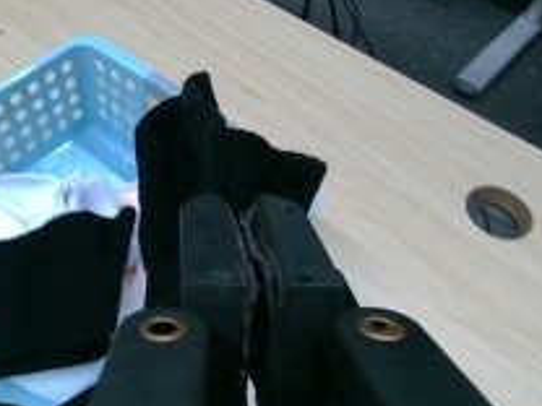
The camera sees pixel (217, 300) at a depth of 3.1 in.
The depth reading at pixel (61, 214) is 12.8 in.
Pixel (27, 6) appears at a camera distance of 20.7 in.
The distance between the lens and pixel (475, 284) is 16.3 in.
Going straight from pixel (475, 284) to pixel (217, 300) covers 14.5 in.
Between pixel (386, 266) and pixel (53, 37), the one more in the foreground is pixel (386, 266).
